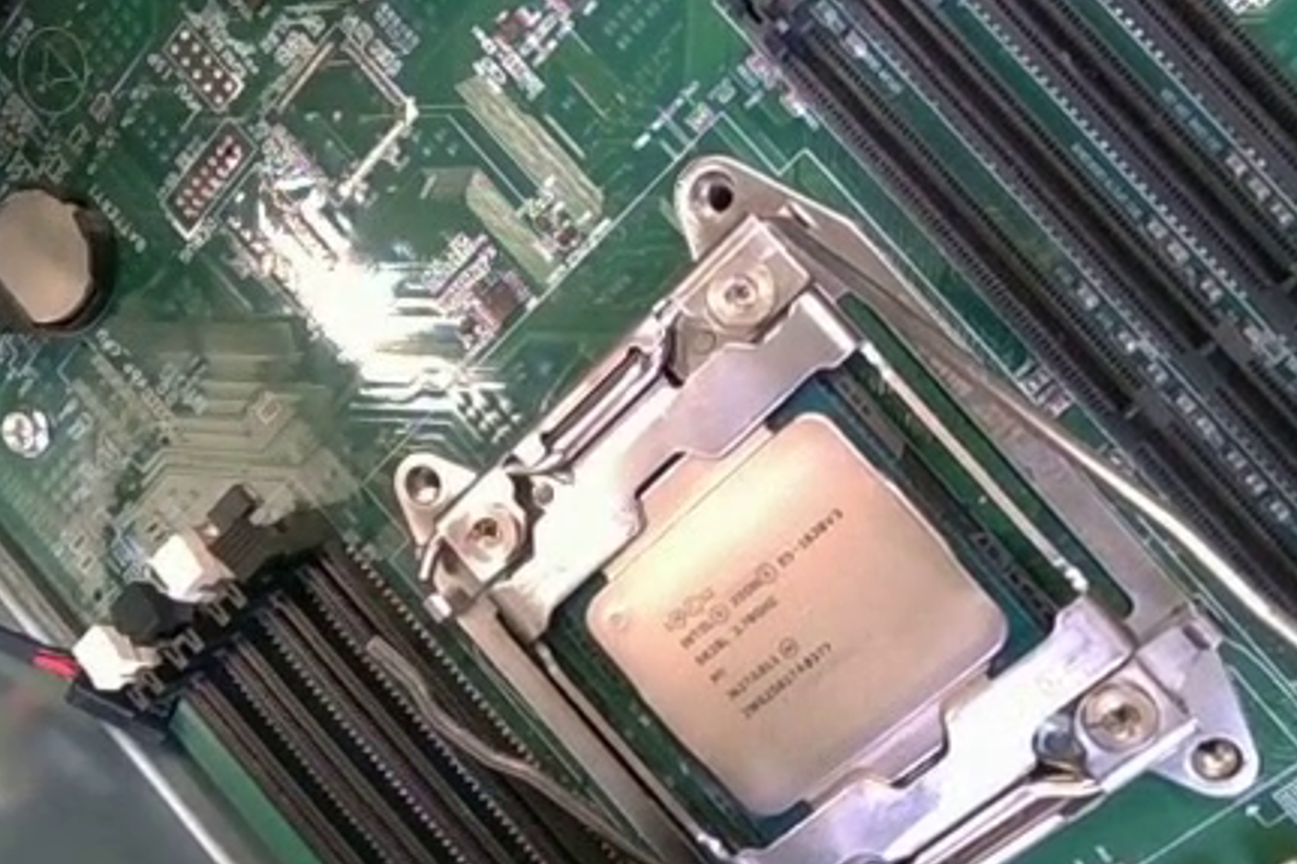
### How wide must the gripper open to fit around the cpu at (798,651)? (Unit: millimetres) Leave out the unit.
43

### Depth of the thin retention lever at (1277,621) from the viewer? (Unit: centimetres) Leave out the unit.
13.8

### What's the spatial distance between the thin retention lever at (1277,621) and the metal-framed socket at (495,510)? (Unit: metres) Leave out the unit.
0.097

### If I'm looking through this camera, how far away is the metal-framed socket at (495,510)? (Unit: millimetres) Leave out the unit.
163

